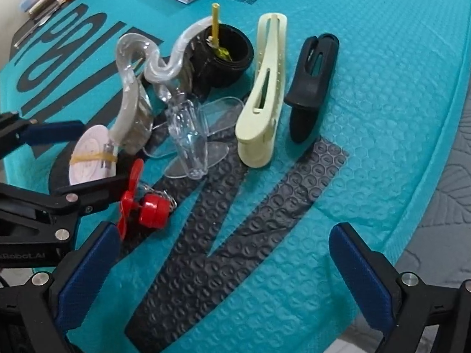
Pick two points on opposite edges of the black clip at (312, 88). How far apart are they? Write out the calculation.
True span ≈ 2.2 cm
Opposite edges: (291, 81), (327, 93)
Span in the image = √((327 - 291)² + (93 - 81)²) = 38 px
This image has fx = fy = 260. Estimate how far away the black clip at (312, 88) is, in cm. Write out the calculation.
Distance from the camera = focal length · true span / span in the image = 260 · 2.2 / 38 = 15.1 cm
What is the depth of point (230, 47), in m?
0.180
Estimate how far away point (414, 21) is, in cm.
18.2
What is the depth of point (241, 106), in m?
0.178
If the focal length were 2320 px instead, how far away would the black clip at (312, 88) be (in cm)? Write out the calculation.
Distance from the camera = focal length · true span / span in the image = 2320 · 2.2 / 38 = 134.3 cm
